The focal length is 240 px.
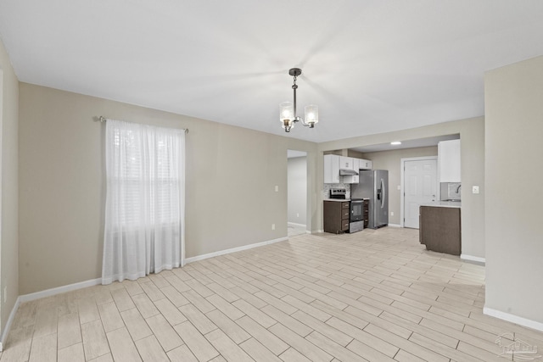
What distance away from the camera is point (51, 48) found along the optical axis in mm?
2045

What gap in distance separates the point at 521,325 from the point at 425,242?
263 cm

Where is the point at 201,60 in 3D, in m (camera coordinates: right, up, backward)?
(-0.65, 1.12, -2.24)

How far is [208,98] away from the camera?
322 centimetres

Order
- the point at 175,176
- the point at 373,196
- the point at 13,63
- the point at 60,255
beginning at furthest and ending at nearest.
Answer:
the point at 373,196
the point at 175,176
the point at 60,255
the point at 13,63

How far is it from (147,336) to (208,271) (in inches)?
59.5

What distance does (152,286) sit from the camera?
3076mm

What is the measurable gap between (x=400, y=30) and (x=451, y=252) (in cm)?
428

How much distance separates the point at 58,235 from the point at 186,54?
2615 mm

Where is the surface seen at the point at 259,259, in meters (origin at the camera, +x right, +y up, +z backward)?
(-0.21, -1.36, -4.12)

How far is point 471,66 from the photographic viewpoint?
7.65ft

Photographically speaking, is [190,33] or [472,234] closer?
[190,33]

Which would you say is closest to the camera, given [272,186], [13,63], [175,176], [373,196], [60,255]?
[13,63]

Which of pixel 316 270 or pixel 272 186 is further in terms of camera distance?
pixel 272 186

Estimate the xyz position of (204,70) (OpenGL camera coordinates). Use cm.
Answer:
(-68, 112, -243)

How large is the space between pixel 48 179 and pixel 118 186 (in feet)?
2.28

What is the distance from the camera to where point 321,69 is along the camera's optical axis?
237 centimetres

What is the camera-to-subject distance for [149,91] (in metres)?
2.96

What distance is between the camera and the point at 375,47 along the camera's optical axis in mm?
1990

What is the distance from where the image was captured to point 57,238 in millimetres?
2852

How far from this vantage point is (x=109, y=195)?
313 cm

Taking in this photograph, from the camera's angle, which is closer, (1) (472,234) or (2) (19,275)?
(2) (19,275)

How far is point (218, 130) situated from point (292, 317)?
3.26 meters
